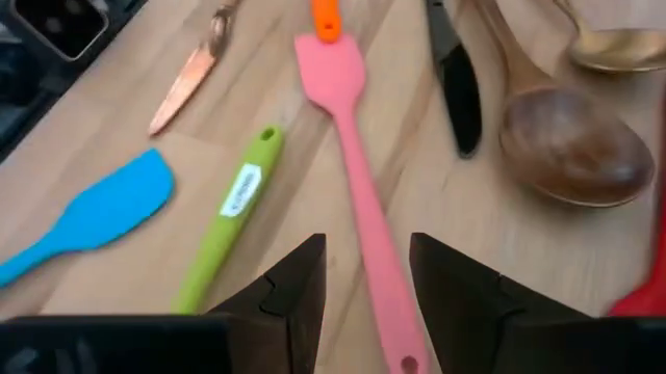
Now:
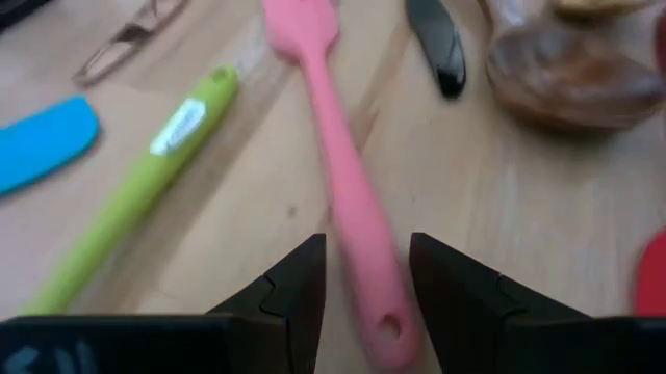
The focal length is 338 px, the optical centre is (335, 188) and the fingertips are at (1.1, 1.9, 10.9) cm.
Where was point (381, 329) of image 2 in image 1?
[401, 370]
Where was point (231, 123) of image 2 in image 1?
[280, 177]
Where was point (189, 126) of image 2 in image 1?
[249, 191]
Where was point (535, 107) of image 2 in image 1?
[539, 178]
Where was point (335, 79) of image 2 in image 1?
[365, 132]
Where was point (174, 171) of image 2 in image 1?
[238, 229]
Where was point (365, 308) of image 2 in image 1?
[390, 353]
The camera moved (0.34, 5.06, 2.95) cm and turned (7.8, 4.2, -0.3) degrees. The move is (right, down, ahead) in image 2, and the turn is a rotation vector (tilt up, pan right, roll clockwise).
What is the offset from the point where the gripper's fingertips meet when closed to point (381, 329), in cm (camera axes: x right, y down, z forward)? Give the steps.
Match in image 1: (401, 370)
Lens distortion: small
With the camera's turn undone = (401, 370) rotated by (-7.8, -4.2, 0.3) degrees = (379, 432)
Parallax in y = 432 - 329 = 103 px
Pixels from centre = 432 - 188 = 244 px
Depth = (focal length × move down - pixels from centre × move ahead) / parallax = (338 × 5.06 - 244 × 2.95) / 103 = (1710.28 - 719.8) / 103 = 990.48 / 103 = 9.6 cm
Right of the camera = (x - centre x) × depth / focal length = (381 - 335) × 9.6 / 338 = 1.3 cm
Down from the camera = (y - centre y) × depth / focal length = (329 - 188) × 9.6 / 338 = 4.0 cm
Offset = (right, down, depth) - fingertips = (1.3, 4.0, 9.6) - (1.1, 1.9, 10.9) = (0.2, 2.1, -1.3) cm
Is that point where the fingertips would close? maybe
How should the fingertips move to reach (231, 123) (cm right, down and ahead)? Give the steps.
Match in image 1: (280, 177)
Lens distortion: small
With the camera's turn undone = (280, 177) rotated by (-7.8, -4.2, 0.3) degrees = (254, 223)
Parallax in y = 223 - 123 = 100 px
Pixels from centre = 223 - 188 = 35 px
Depth = (focal length × move down - pixels from centre × move ahead) / parallax = (338 × 5.06 - 35 × 2.95) / 100 = (1710.28 - 103.25) / 100 = 1607.03 / 100 = 16.1 cm
Right of the camera = (x - centre x) × depth / focal length = (231 - 335) × 16.1 / 338 = -5.0 cm
Down from the camera = (y - centre y) × depth / focal length = (123 - 188) × 16.1 / 338 = -3.1 cm
Offset = (right, down, depth) - fingertips = (-5.0, -3.1, 16.1) - (1.1, 1.9, 10.9) = (-6.1, -5.0, 5.2) cm
Is that point where the fingertips would close? no
